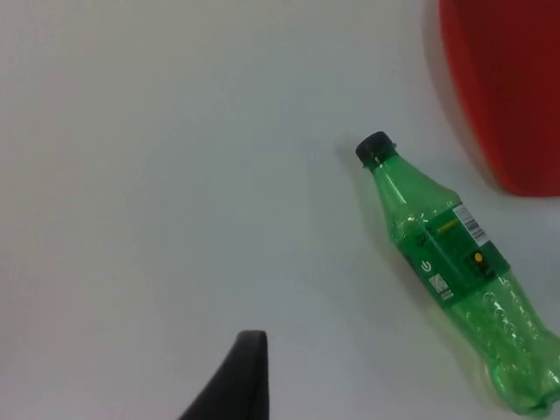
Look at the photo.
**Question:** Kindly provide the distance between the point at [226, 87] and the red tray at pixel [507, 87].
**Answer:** 27.0 cm.

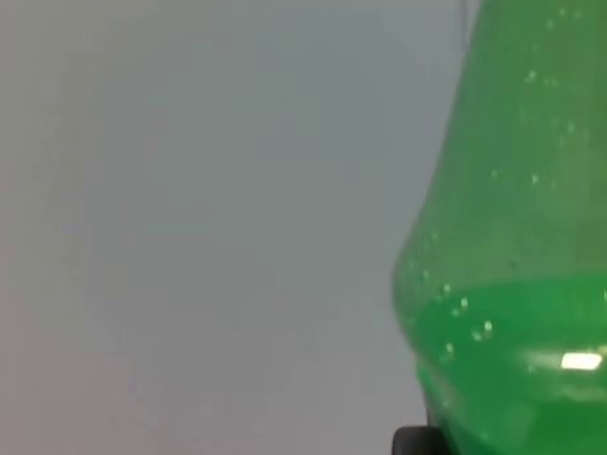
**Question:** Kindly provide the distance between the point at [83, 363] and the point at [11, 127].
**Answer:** 10.0 cm.

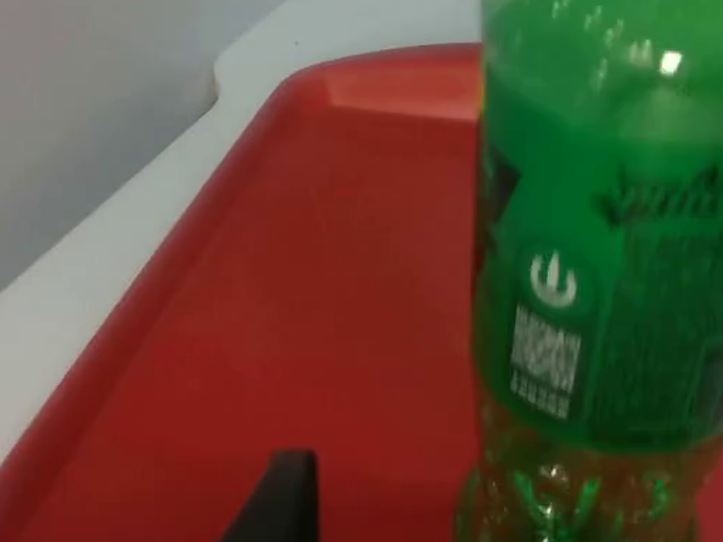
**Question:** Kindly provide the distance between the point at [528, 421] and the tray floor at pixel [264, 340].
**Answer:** 14.1 cm.

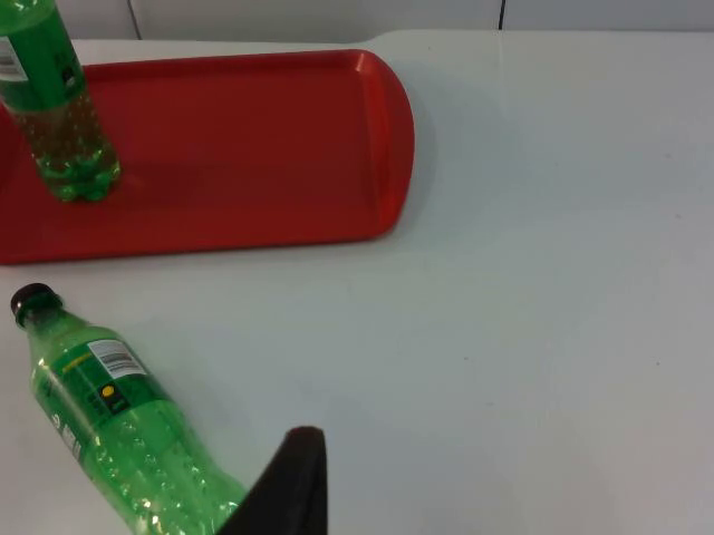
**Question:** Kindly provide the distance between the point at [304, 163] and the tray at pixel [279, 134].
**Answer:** 4.7 cm.

